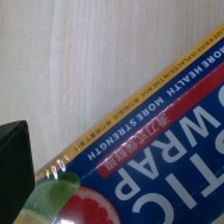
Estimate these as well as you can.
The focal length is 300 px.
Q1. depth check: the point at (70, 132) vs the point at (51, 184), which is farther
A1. point at (70, 132)

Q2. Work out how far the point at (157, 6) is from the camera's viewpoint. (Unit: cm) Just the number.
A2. 16.3

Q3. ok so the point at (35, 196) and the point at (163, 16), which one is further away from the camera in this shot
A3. point at (163, 16)

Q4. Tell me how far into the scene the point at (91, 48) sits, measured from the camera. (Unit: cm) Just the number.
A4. 16.5

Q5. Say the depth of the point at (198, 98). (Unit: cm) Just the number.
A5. 9.9

